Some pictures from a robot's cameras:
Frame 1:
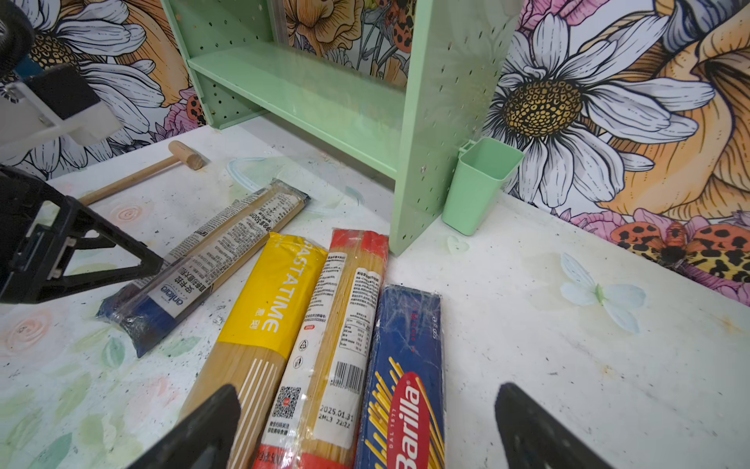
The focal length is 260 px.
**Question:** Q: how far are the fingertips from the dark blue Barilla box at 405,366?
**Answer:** The distance from the fingertips to the dark blue Barilla box at 405,366 is 15.3 cm.

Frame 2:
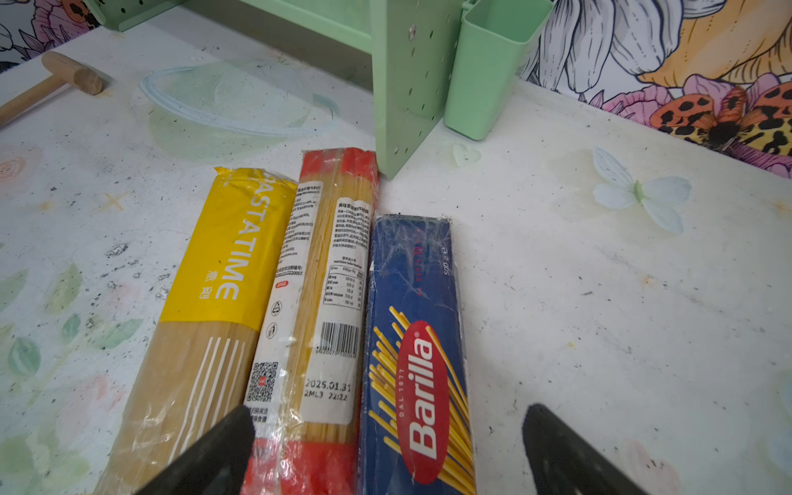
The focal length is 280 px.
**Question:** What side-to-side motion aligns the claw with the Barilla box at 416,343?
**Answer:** I need to move sideways to line up with the Barilla box at 416,343, and the move is 2.0 cm to the right.

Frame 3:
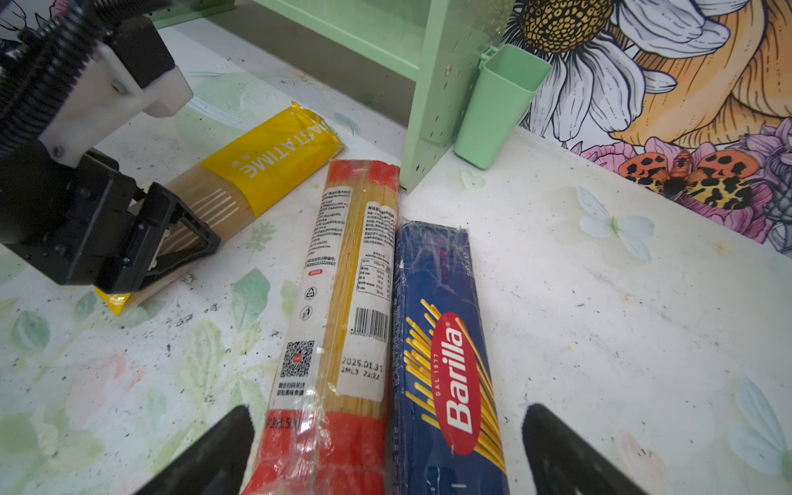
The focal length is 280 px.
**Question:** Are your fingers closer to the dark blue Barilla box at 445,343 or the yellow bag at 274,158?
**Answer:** Looking at the dark blue Barilla box at 445,343 and the yellow bag at 274,158, the one closer to the robot's fingers is the dark blue Barilla box.

